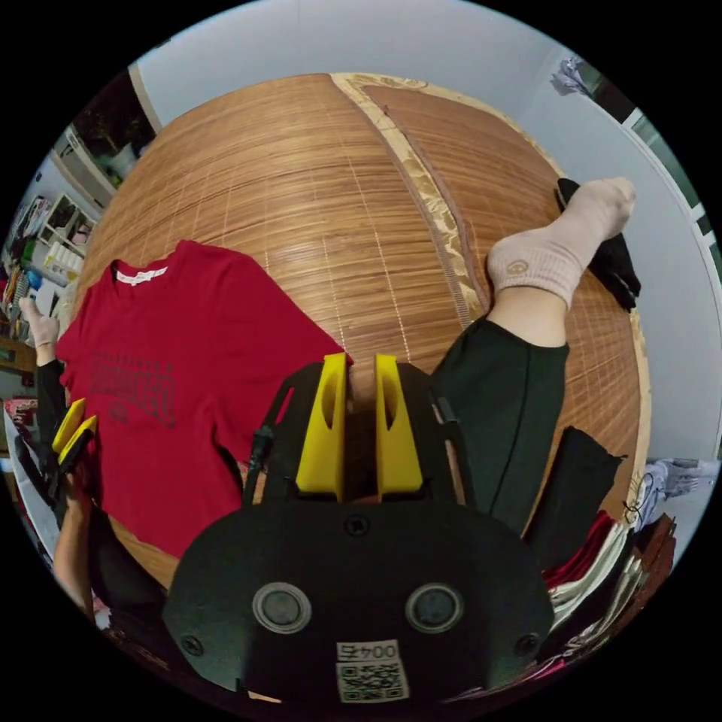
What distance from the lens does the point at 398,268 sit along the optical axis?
0.266 metres

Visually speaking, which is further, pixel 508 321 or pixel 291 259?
pixel 291 259

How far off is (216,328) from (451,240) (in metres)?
0.371

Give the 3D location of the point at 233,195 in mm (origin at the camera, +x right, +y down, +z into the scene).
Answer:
(-230, -310, 265)

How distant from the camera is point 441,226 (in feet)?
0.919

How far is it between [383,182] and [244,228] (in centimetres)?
24.8

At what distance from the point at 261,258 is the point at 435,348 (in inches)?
10.62

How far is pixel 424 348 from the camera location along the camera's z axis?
25.7 centimetres

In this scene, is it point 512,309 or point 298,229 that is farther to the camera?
point 298,229

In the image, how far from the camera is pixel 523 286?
0.203 metres

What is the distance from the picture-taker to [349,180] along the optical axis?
28.0 cm

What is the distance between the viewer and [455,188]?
0.296 m

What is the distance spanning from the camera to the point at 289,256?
25.9 centimetres

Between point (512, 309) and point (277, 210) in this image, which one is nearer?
point (512, 309)

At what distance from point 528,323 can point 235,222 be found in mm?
435

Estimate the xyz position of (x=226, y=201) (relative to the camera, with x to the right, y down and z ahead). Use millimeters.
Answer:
(-240, -296, 264)

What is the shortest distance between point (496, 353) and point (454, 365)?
4.8 centimetres

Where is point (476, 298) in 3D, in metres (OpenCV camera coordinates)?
(0.176, -0.098, 0.276)

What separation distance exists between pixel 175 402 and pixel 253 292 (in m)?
0.192

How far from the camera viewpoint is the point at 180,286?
23.7 centimetres

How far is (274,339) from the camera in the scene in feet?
0.797
